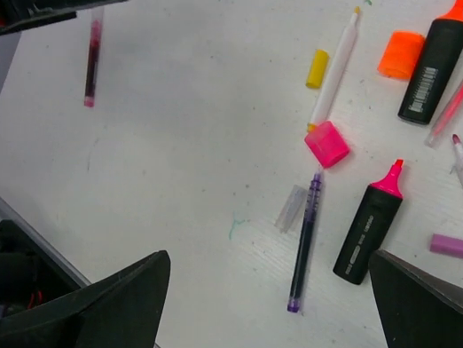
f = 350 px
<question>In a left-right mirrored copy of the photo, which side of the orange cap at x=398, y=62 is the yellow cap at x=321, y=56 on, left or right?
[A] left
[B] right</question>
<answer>B</answer>
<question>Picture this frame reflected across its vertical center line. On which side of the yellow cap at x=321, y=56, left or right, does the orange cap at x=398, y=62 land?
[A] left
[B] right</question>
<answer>A</answer>
